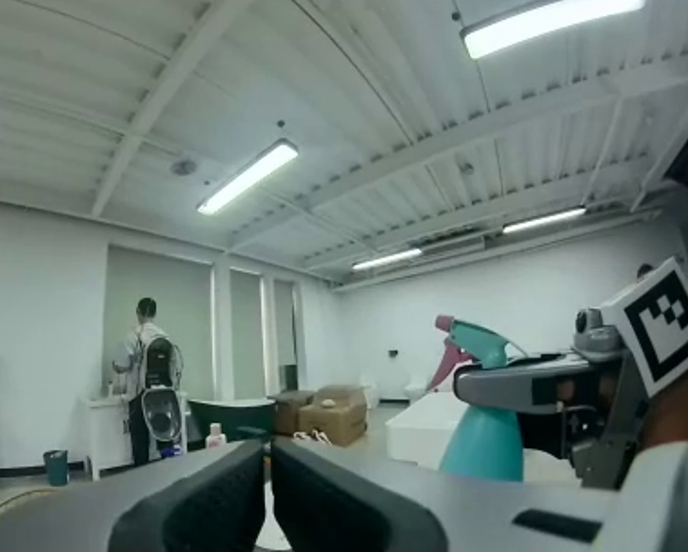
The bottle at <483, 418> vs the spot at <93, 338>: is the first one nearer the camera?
yes
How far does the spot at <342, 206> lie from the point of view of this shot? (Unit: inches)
It's roughly 131.3 inches from the lens.
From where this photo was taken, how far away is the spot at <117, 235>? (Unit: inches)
The spot at <117, 235> sits about 94.1 inches away.
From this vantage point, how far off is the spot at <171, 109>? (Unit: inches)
It's about 58.9 inches away.
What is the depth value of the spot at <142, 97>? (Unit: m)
Maybe 1.311 metres.
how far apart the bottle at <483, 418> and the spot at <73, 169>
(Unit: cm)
~301.6 centimetres
